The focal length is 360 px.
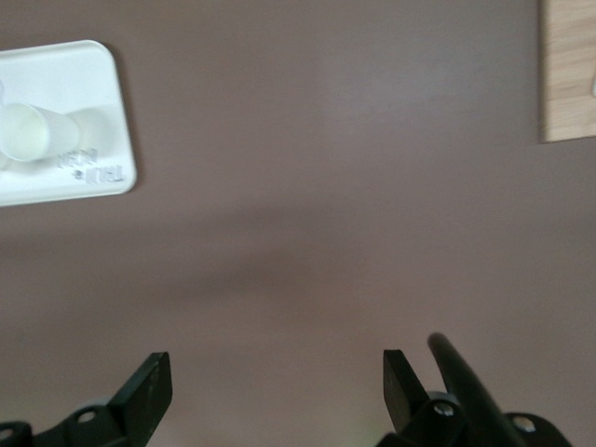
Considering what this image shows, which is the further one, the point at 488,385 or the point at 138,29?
the point at 488,385

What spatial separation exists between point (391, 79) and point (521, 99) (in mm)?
181

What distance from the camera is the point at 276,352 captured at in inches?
23.57

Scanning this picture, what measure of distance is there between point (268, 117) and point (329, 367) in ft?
1.35

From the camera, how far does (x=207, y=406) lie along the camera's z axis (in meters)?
0.63

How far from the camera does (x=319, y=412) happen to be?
0.62 metres

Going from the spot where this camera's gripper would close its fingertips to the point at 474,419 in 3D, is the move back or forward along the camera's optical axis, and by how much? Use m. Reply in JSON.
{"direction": "back", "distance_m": 0.061}

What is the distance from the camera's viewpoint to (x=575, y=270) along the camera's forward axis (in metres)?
0.54

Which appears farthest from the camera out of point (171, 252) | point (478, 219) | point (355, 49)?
point (171, 252)

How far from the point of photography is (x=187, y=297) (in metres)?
0.59

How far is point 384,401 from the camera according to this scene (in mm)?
603

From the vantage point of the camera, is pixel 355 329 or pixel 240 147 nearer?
pixel 240 147

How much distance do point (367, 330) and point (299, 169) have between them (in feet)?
0.91

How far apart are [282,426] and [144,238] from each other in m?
0.40

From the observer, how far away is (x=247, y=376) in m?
0.61

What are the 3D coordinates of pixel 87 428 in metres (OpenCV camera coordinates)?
(-0.059, 0.056, 0.098)

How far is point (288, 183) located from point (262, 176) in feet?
0.13

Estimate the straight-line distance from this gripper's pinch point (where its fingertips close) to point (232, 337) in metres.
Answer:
0.46

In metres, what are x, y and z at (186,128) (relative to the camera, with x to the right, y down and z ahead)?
(-0.169, -0.144, 0.533)

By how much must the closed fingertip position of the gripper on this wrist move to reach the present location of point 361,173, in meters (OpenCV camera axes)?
(0.101, -0.135, 0.365)

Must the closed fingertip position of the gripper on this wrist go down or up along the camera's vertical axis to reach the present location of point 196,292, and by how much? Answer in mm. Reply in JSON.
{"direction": "down", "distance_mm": 51}

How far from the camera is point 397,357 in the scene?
0.14 metres

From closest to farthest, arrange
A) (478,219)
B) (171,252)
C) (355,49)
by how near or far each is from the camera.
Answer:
(355,49)
(478,219)
(171,252)

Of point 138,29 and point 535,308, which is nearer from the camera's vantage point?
point 138,29

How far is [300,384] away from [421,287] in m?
0.26

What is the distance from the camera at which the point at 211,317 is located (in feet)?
1.95

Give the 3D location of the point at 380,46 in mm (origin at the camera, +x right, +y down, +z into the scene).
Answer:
(110, -246, 491)
